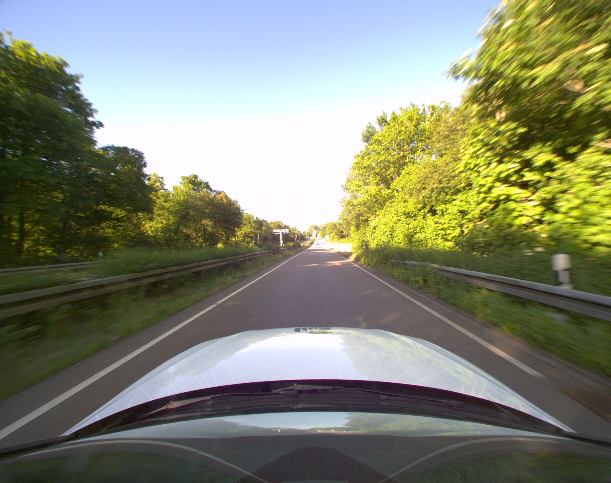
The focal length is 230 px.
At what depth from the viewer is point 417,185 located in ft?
40.6

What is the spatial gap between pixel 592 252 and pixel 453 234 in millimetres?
5670

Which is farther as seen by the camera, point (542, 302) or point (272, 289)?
point (272, 289)

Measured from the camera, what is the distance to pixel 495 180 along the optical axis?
21.9 feet

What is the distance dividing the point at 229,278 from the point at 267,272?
272 cm

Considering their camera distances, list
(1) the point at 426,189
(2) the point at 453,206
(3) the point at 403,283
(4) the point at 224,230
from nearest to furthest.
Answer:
(3) the point at 403,283 < (2) the point at 453,206 < (1) the point at 426,189 < (4) the point at 224,230

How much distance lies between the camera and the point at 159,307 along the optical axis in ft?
16.5

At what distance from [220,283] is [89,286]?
4.66m

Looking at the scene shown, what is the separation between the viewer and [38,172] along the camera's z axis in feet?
32.6

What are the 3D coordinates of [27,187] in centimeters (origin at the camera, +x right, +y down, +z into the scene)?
(-1262, -232, 1022)

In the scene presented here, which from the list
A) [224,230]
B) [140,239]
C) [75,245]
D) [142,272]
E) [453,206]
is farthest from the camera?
[224,230]

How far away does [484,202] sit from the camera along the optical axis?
23.7 ft

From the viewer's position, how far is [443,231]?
37.2 feet

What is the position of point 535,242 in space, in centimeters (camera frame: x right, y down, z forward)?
(588, 6, 596)

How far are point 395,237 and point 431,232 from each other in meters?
2.76

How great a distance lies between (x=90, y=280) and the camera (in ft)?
13.8

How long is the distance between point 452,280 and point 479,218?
188 inches

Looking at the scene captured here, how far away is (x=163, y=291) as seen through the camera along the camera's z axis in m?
6.12

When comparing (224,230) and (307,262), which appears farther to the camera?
(224,230)

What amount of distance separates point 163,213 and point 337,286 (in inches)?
1157

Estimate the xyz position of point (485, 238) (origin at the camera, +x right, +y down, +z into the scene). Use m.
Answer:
(5.34, -0.05, 6.98)

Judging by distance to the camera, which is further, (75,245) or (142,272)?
(75,245)

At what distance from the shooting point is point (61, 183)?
35.6 ft
